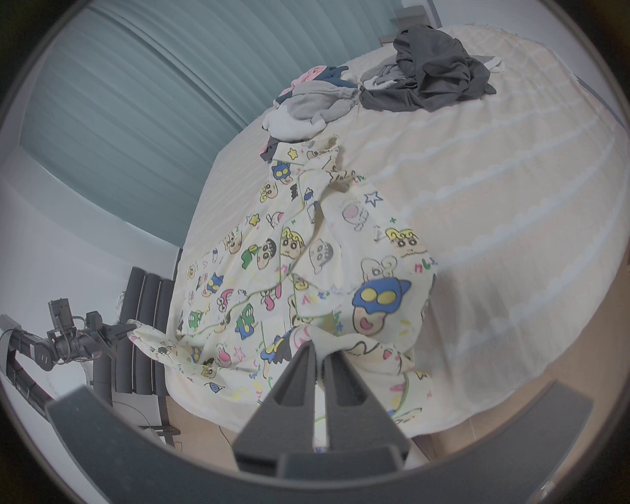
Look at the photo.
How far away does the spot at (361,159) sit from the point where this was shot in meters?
0.264
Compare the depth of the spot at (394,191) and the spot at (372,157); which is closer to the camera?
spot at (394,191)
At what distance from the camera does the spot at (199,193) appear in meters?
1.472
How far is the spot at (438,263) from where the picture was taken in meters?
0.149
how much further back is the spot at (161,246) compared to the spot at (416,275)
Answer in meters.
1.451
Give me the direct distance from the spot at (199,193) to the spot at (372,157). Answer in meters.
1.816
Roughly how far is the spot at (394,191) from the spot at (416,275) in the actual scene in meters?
0.124
